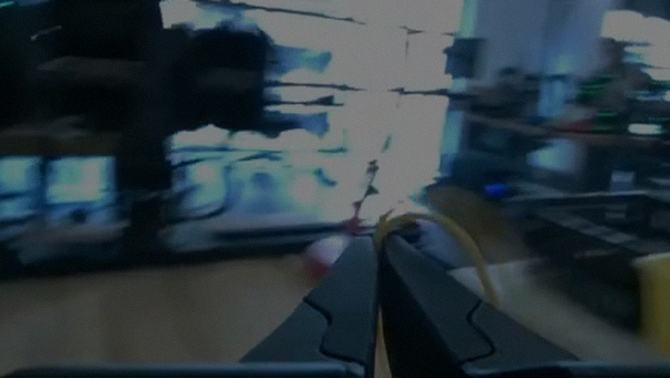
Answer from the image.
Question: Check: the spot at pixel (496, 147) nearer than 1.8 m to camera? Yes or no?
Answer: No

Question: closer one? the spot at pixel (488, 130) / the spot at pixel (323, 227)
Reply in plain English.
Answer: In this photo, of the spot at pixel (488, 130) and the spot at pixel (323, 227), the one closer to the camera is the spot at pixel (323, 227).

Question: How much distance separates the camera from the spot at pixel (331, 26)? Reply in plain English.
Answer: The distance from the camera to the spot at pixel (331, 26) comes out to 4.38 m.

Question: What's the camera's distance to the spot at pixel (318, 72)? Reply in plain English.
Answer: The depth at the spot at pixel (318, 72) is 4.44 m.

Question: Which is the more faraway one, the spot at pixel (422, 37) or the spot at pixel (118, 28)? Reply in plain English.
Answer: Of the spot at pixel (422, 37) and the spot at pixel (118, 28), the one farther from the camera is the spot at pixel (422, 37).

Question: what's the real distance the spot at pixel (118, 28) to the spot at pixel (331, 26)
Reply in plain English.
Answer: The distance of the spot at pixel (118, 28) from the spot at pixel (331, 26) is about 4.33 m.

